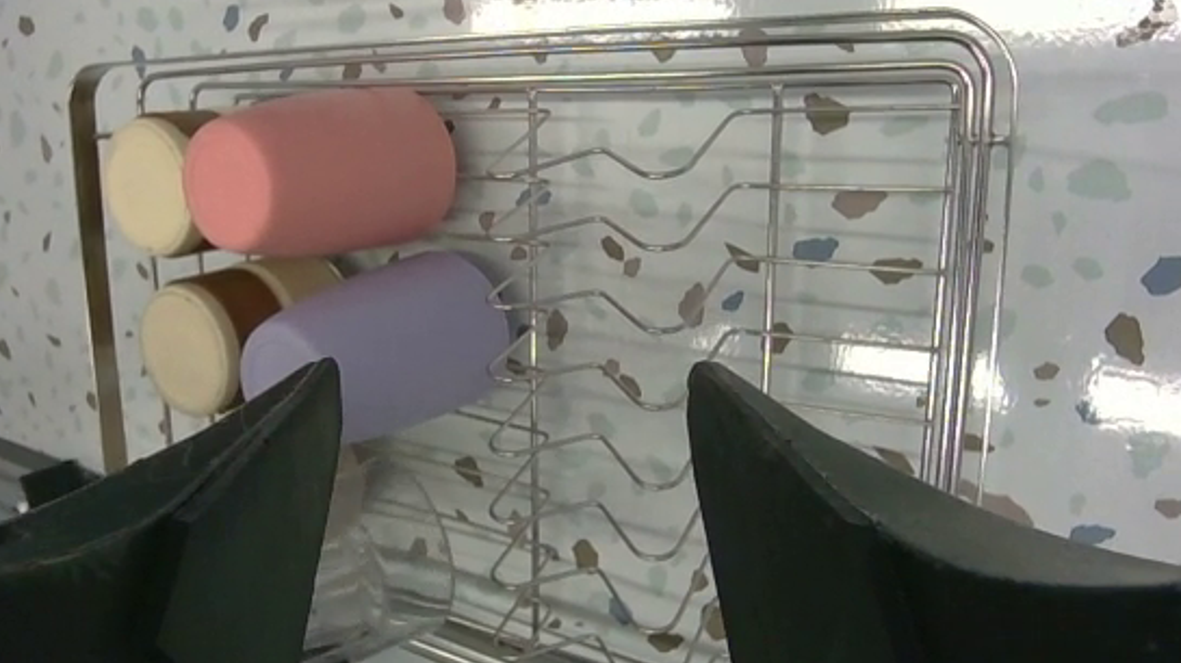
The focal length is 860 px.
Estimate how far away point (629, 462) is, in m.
0.419
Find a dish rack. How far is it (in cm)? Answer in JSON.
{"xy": [770, 196], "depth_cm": 36.3}
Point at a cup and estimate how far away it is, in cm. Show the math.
Pixel: (412, 330)
Opposite edges: (346, 282), (404, 427)
Span in pixels = √((404 - 346)² + (427 - 282)²) = 156 px
Actual span ≈ 6.6 cm
Distance from the camera = focal length · actual span / span in pixels = 860 · 6.6 / 156 = 36.4 cm
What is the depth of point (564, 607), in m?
0.452
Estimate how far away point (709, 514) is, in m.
0.131
